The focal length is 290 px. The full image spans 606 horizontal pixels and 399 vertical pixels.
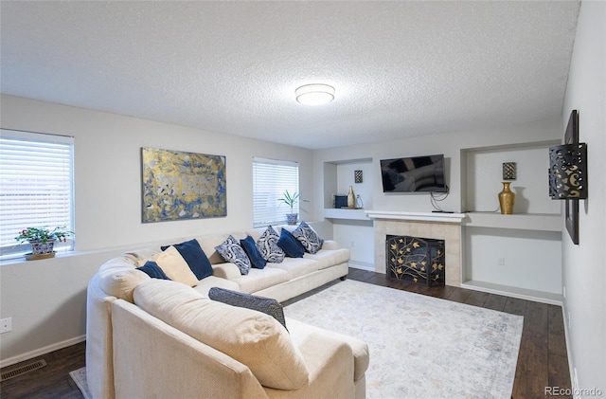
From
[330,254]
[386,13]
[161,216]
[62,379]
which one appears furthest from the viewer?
[330,254]

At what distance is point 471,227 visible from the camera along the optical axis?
4.86m

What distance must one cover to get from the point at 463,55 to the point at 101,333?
310cm

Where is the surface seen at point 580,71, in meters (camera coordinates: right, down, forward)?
(1.58, -0.73, 1.66)

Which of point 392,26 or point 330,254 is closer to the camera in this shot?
point 392,26

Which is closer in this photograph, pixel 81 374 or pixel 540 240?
pixel 81 374

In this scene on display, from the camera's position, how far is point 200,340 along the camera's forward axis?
1.27 metres

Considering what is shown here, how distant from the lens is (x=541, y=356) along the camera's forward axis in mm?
2600

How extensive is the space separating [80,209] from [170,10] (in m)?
2.64

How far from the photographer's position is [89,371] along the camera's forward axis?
81.8 inches

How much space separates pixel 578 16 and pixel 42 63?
11.4 ft

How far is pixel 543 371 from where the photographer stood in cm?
238

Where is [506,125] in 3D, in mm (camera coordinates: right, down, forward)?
(2907, -1057, 4172)

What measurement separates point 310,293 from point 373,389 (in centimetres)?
216

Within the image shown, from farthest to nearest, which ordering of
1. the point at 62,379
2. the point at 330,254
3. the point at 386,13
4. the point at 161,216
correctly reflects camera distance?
1. the point at 330,254
2. the point at 161,216
3. the point at 62,379
4. the point at 386,13

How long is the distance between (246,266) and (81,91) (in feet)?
8.07

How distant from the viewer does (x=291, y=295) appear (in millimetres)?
3867

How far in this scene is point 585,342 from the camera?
153 cm

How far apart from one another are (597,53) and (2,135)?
14.0 feet

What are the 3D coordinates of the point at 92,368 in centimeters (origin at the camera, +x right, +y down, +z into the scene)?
(-147, 117, 203)

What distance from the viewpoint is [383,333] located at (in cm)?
306

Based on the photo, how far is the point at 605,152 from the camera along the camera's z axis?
1009 mm

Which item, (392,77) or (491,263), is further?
(491,263)
